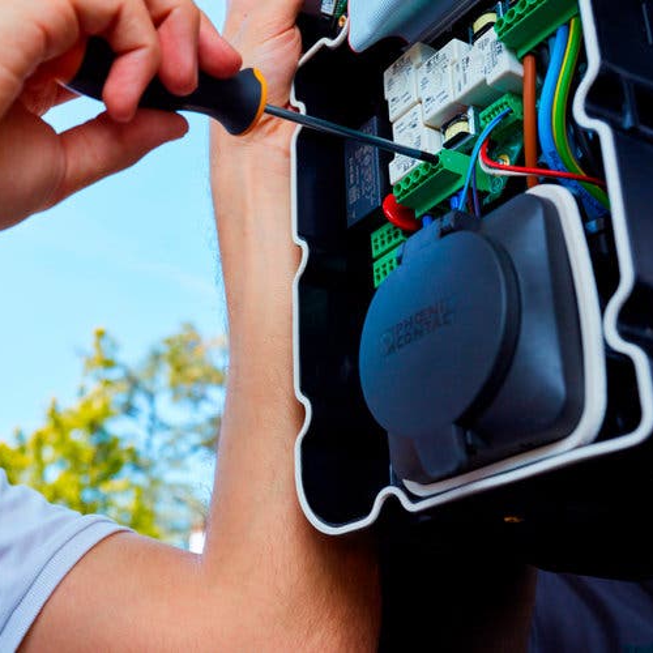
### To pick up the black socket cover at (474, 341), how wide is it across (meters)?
Somewhere near 0.079 meters.

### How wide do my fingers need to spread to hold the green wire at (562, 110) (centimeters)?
Probably around 0.4 centimeters.

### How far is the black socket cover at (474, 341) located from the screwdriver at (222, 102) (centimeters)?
approx 15.8 centimeters

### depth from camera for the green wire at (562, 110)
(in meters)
Its depth is about 0.507 meters.

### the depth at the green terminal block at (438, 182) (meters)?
It's 0.581 meters away.

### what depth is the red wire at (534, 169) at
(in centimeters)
The camera is 51.4 centimeters from the red wire at (534, 169).

